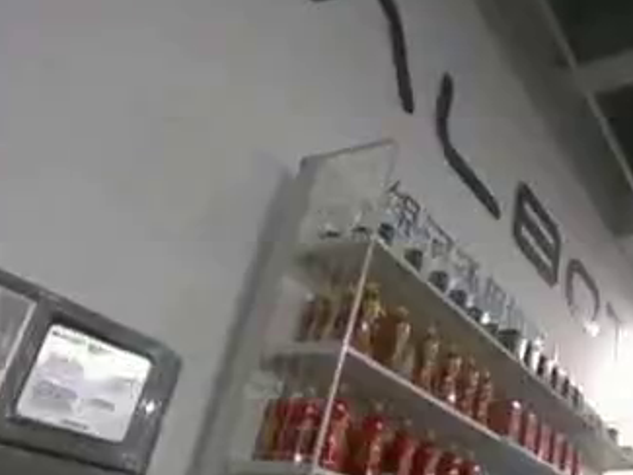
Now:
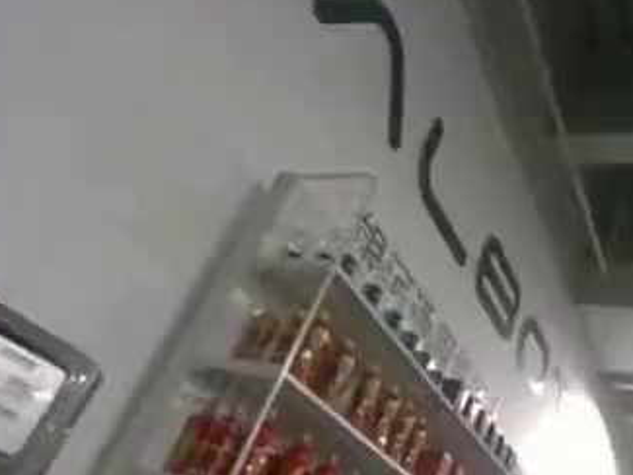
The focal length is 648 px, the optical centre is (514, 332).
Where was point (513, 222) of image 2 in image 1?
[540, 165]
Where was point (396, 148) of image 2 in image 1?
[410, 111]
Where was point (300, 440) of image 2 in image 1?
[373, 410]
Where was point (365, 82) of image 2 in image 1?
[366, 51]
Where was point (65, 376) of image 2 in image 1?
[149, 363]
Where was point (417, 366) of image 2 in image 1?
[472, 322]
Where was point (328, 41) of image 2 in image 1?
[323, 17]
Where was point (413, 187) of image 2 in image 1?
[435, 148]
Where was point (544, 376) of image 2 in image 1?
[597, 314]
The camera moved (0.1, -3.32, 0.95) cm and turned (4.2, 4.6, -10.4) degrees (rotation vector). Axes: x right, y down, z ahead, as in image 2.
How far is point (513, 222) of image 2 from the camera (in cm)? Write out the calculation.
In image 1: (540, 165)
Lens distortion: small
With the camera's turn undone = (540, 165) rotated by (-4.2, -4.6, 10.4) degrees = (513, 217)
Parallax in y = 217 - 222 = -5 px, too small to triangulate
Depth by eye ~ 380.8 cm
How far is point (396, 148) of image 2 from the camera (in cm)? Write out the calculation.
In image 1: (410, 111)
Lens distortion: small
With the camera's turn undone = (410, 111) rotated by (-4.2, -4.6, 10.4) degrees = (396, 140)
Parallax in y = 140 - 148 = -8 px, too small to triangulate
Depth by eye ~ 259.0 cm
